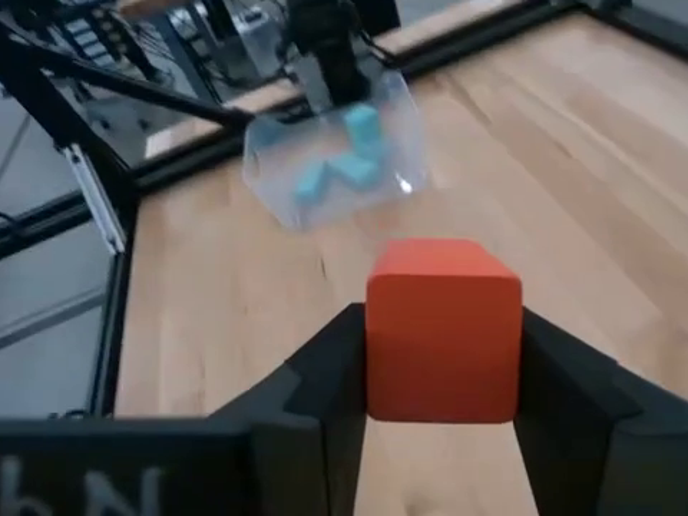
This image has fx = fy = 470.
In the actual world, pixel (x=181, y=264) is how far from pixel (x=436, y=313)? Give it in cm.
53.1
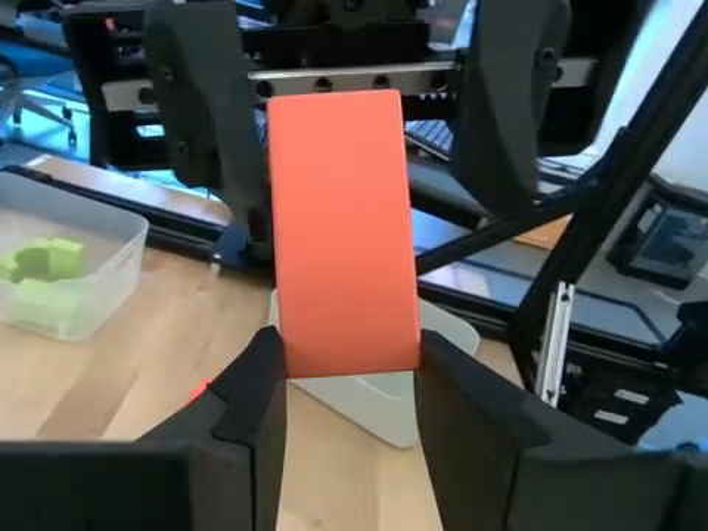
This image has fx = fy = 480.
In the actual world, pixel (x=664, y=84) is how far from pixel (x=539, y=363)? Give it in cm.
34.5
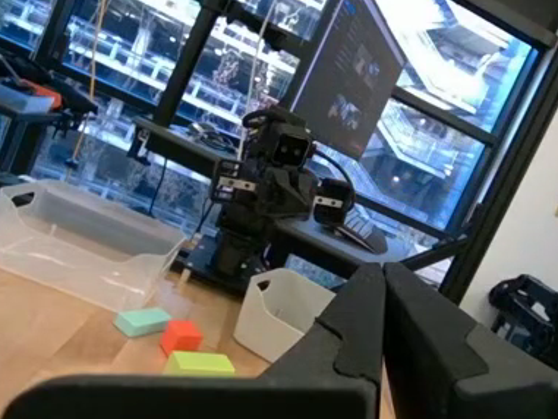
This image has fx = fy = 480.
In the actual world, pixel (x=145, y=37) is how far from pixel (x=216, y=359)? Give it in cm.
333.8
